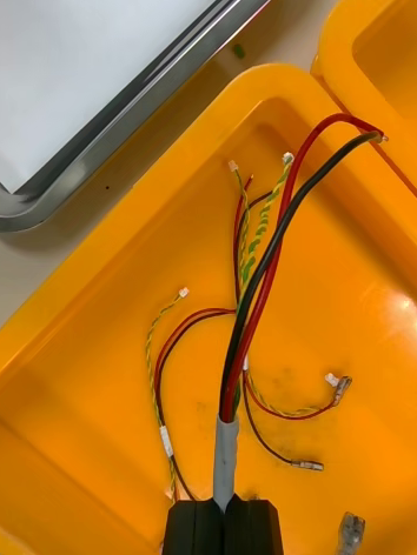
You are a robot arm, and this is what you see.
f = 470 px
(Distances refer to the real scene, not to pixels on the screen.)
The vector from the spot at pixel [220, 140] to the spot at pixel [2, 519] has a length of 24.6 cm.
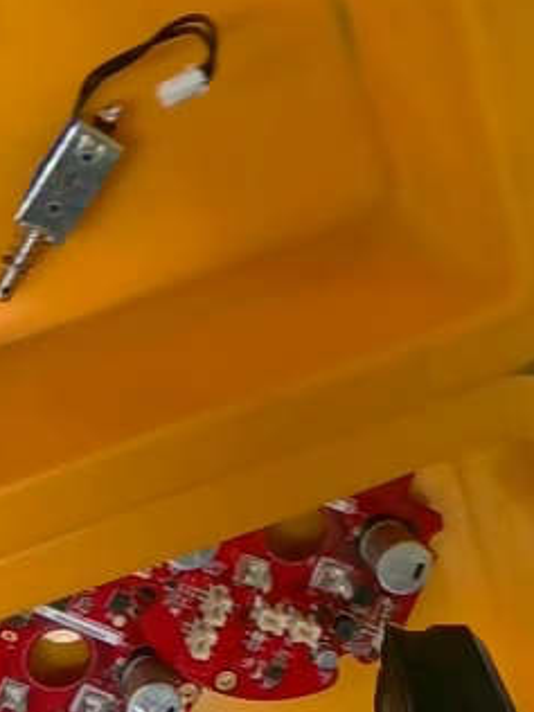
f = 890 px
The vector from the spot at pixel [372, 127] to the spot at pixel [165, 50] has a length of 5.8 cm.
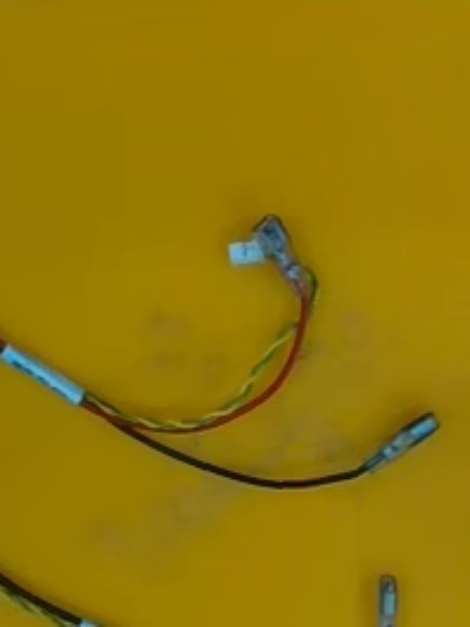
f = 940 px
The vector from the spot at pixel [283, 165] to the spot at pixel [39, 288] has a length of 6.8 cm.
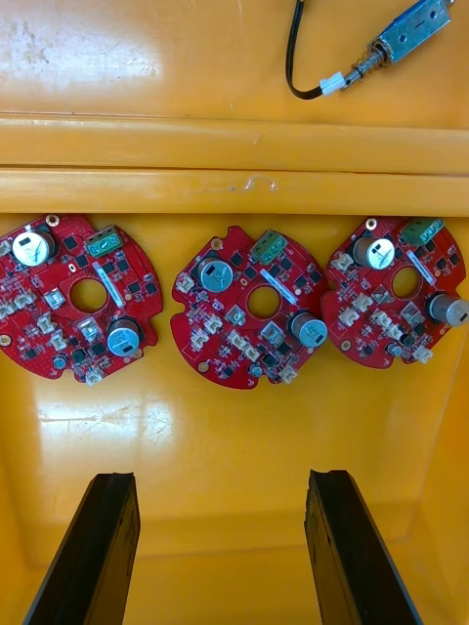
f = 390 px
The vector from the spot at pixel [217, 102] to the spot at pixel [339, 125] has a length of 7.6 cm.
